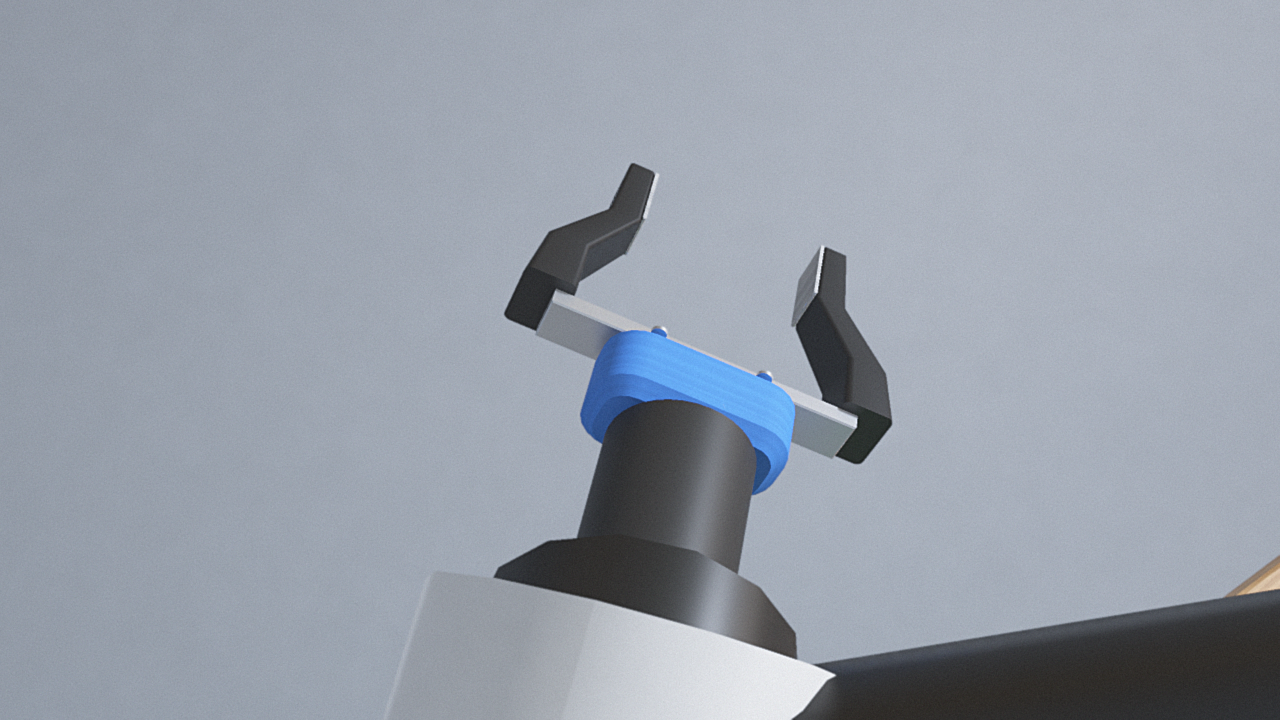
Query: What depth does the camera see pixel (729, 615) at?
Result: approx. 1.2 ft
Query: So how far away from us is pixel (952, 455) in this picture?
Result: approx. 5.5 ft
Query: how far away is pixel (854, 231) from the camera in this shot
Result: approx. 5.7 ft
